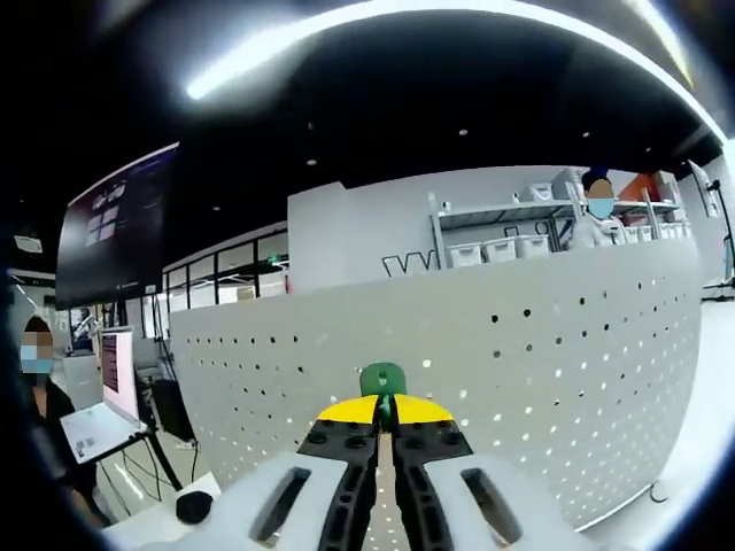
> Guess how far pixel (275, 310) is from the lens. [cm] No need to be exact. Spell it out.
Nineteen centimetres.
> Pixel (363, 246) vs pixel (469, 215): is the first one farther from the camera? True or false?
True.
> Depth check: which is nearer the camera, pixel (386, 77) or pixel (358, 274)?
Pixel (386, 77).
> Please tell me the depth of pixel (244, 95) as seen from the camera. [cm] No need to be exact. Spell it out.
One hundred forty centimetres.
